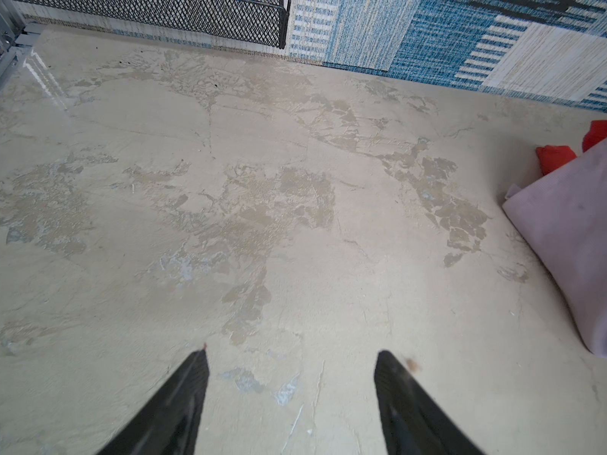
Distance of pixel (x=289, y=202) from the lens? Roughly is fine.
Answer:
Estimated at 32 centimeters.
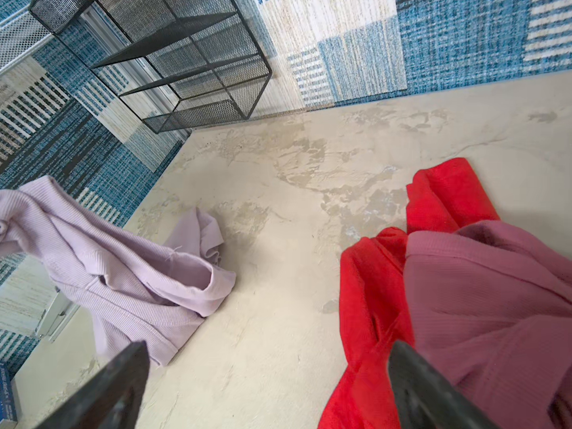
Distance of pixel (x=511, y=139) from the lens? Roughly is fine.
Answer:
Estimated at 32 centimeters.
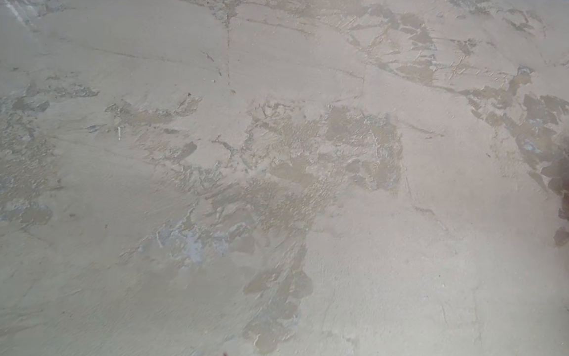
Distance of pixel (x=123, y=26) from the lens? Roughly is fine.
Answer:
Estimated at 35 centimeters.
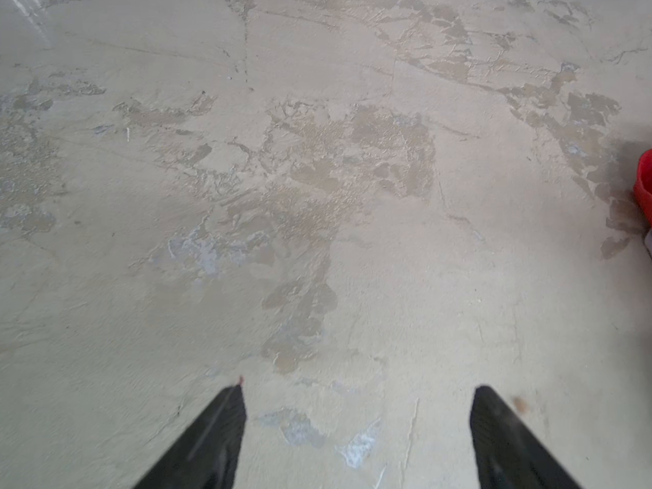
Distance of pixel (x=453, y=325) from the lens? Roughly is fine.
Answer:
Estimated at 24 centimeters.
